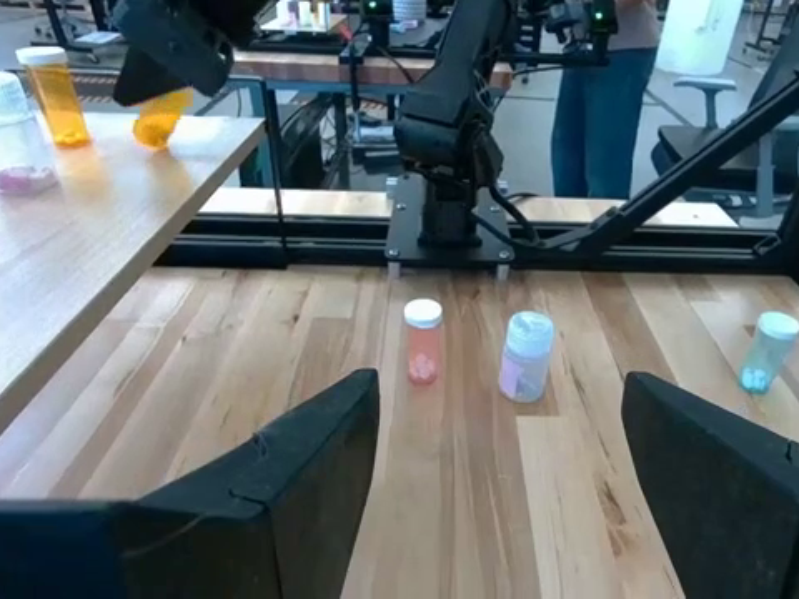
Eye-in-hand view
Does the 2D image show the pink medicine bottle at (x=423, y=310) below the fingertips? no
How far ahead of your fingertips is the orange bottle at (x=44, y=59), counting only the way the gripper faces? 28.2 cm
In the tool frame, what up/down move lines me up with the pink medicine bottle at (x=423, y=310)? down 7.8 cm
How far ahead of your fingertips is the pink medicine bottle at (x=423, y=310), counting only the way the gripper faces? 25.7 cm
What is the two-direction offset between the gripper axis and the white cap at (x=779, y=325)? right 21.5 cm and down 9.0 cm
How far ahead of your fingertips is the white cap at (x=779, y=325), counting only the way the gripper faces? 25.9 cm
